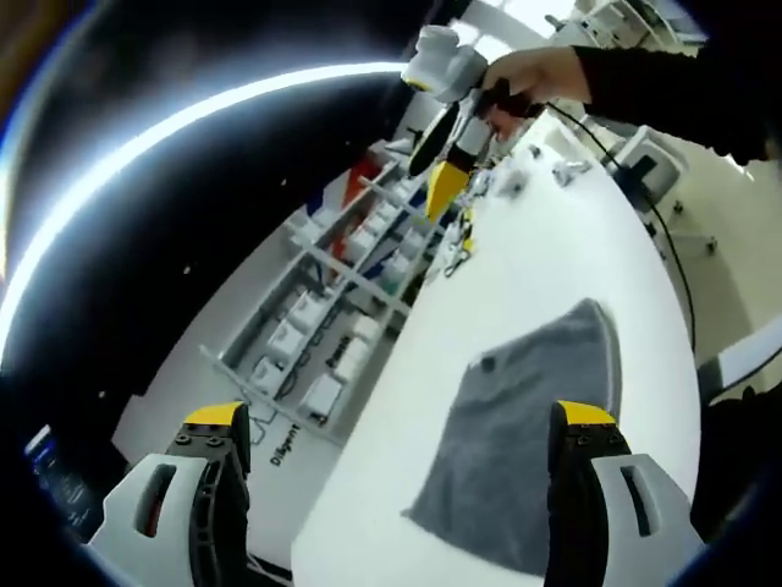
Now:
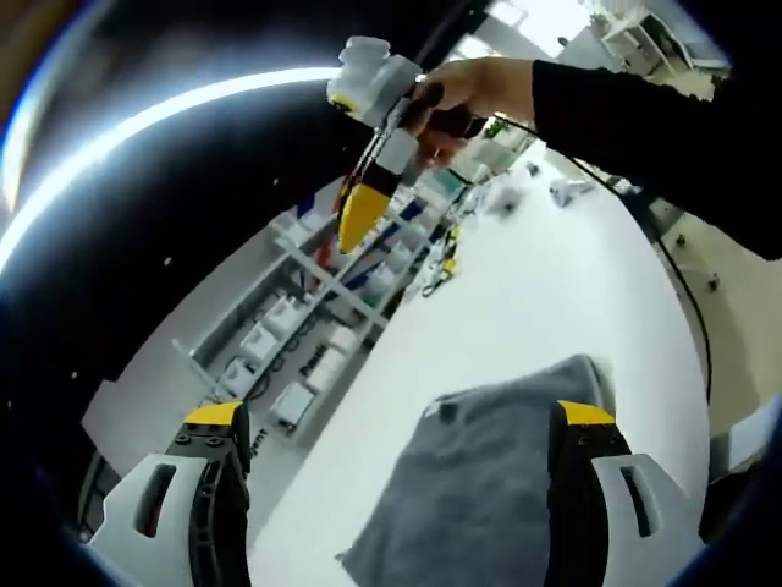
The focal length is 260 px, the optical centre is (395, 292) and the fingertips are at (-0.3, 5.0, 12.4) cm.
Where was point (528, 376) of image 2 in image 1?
[550, 322]
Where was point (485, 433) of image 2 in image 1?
[522, 373]
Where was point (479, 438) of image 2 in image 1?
[518, 378]
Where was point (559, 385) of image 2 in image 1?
[575, 324]
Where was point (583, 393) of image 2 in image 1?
[593, 326]
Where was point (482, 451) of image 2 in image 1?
[522, 386]
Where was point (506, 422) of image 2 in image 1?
[538, 359]
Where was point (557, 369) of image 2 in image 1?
[572, 313]
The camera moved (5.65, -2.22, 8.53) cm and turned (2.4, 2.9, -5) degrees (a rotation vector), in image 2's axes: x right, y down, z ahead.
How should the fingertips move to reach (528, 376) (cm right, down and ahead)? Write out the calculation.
In image 1: (550, 322)
Lens distortion: too large to triangulate
Depth ≈ 29.4 cm
Right of the camera ≈ 17.3 cm
Down from the camera ≈ 10.9 cm
Offset = (right, down, depth) - fingertips = (17.3, 10.9, 29.4) - (-0.3, 5.0, 12.4) = (17.6, 5.9, 17.0) cm
If I closed now, would that point be between the fingertips? no
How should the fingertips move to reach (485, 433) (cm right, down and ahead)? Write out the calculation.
In image 1: (522, 373)
Lens distortion: too large to triangulate
Depth ≈ 28.5 cm
Right of the camera ≈ 11.6 cm
Down from the camera ≈ 18.2 cm
Offset = (right, down, depth) - fingertips = (11.6, 18.2, 28.5) - (-0.3, 5.0, 12.4) = (11.9, 13.2, 16.1) cm
If I closed now, would that point be between the fingertips? no
